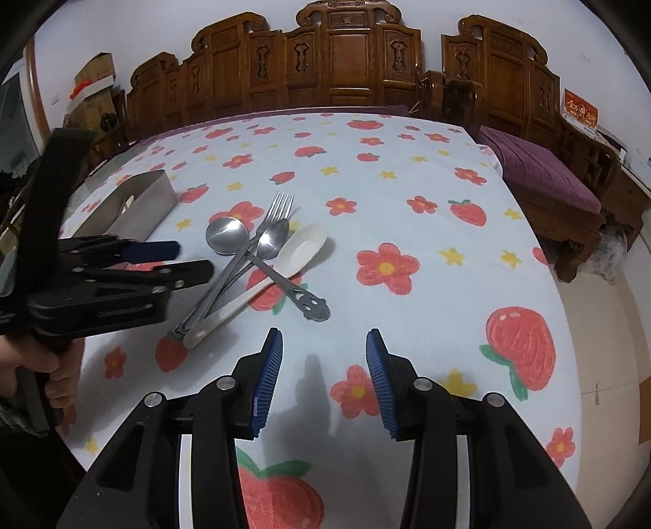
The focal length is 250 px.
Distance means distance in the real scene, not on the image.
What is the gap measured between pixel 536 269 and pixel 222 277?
1.045ft

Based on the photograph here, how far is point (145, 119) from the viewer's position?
125.2 centimetres

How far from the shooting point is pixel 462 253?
0.216 m

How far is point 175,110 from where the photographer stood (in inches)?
46.94

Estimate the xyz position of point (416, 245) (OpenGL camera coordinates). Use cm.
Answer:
(8.8, 2.8, -22.7)

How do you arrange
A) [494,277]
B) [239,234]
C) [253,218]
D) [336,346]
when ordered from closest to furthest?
[336,346]
[494,277]
[239,234]
[253,218]

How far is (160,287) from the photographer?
0.384ft

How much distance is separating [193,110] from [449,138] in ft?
5.040

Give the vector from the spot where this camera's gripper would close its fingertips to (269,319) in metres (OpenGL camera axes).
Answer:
(-0.043, 0.002, -0.058)

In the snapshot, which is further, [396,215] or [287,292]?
[396,215]

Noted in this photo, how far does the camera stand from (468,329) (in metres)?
0.167

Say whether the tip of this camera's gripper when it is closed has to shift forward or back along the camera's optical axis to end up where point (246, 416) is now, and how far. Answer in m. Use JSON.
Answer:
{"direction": "back", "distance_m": 0.067}

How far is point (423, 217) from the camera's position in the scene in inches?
10.00

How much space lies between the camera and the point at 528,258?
206 millimetres

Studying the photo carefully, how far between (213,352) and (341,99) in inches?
49.68

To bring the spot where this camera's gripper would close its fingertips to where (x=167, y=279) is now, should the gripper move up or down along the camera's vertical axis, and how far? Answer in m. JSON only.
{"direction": "up", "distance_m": 0.033}

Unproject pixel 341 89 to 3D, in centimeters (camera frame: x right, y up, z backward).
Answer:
(8.3, 90.7, -98.6)

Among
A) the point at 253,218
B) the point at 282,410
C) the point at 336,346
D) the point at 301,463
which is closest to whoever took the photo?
the point at 301,463

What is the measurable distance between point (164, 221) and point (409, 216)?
317 millimetres

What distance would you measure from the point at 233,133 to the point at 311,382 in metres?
0.606

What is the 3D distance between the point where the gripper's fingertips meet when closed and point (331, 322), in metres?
0.054

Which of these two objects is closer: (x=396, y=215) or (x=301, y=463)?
(x=301, y=463)

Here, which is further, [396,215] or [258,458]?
[396,215]

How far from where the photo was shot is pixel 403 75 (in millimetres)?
867

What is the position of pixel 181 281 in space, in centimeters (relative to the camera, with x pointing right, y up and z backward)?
(-9.6, -0.5, -14.9)

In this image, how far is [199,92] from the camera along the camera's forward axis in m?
1.104

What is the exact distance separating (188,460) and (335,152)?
0.431m
